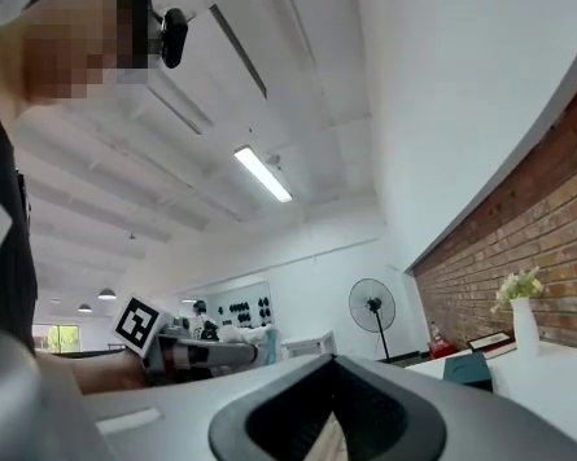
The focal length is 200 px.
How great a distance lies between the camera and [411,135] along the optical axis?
1102 mm

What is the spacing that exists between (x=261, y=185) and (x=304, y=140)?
142.0cm

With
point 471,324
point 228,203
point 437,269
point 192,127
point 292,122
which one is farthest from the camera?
point 228,203

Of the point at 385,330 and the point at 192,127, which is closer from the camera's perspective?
the point at 192,127

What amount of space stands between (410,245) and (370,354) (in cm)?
203.7

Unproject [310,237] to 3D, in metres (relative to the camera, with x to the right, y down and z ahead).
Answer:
(0.423, 0.134, 3.799)

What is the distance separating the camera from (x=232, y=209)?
4269 mm

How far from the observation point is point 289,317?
3.467 metres

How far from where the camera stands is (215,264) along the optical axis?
4.694 meters

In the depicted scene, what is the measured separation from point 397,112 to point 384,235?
2366 millimetres

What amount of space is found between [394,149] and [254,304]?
3.700 meters

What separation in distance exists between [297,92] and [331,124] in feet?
1.880

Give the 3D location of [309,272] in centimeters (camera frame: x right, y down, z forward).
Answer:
(37.4, 78.3, 357.9)

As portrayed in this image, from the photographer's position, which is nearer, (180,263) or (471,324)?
(471,324)

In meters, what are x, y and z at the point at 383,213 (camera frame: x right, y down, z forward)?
(1.688, -0.358, 3.274)

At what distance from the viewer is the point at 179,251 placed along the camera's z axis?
546.6 cm

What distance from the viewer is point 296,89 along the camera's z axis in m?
1.932

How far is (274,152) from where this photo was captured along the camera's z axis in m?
2.493

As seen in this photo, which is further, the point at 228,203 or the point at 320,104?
the point at 228,203

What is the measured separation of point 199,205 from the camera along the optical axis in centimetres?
416.3

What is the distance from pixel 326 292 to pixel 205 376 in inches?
129.57

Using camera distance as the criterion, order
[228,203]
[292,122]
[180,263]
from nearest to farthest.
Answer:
[292,122] < [228,203] < [180,263]

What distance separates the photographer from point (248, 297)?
406.8 cm
